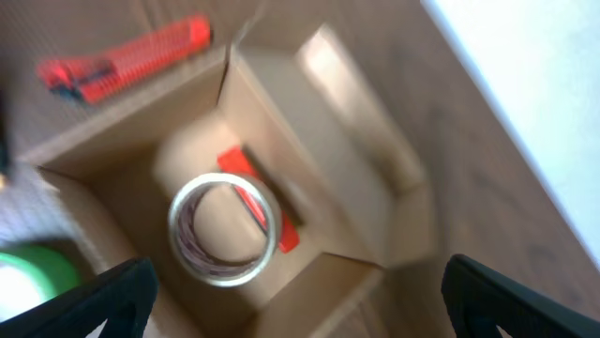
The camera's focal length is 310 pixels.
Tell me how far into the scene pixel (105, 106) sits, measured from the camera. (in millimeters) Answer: Estimated at 272 millimeters.
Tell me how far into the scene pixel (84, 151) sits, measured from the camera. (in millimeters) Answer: Estimated at 191 millimeters.
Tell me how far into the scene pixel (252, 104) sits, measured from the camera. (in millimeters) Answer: Estimated at 233 millimeters.
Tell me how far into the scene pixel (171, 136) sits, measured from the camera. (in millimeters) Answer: Estimated at 285 millimeters.
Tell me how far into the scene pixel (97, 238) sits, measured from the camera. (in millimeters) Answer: Estimated at 182 millimeters.
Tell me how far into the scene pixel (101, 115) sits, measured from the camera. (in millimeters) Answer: Estimated at 270 millimeters.
